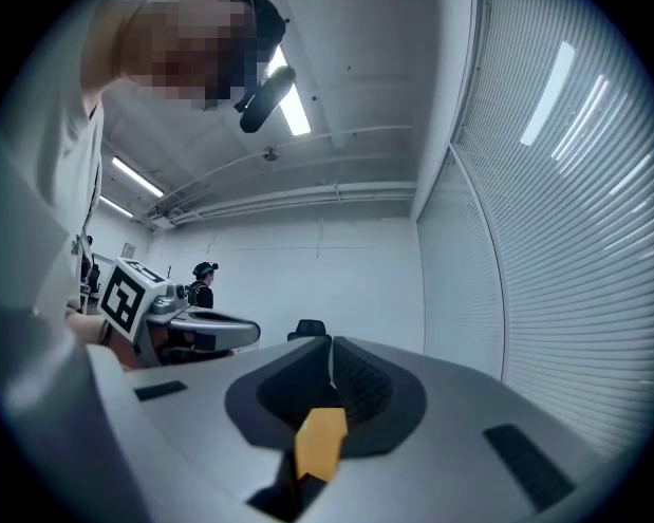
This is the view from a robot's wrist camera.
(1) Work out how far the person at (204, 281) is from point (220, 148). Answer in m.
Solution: 2.62
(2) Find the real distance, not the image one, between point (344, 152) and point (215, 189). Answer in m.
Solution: 3.00
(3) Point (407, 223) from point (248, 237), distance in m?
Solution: 2.80
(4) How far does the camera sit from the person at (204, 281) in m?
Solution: 1.50
